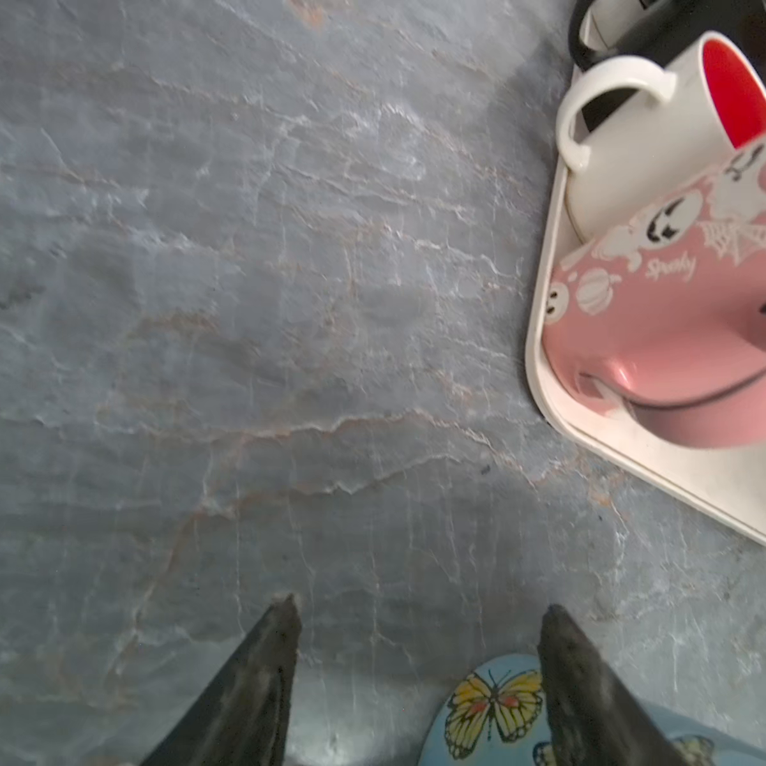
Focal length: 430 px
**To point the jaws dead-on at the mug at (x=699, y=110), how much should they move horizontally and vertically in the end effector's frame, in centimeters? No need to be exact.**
12 right, 10 up

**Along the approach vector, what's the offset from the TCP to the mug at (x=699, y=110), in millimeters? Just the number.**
150

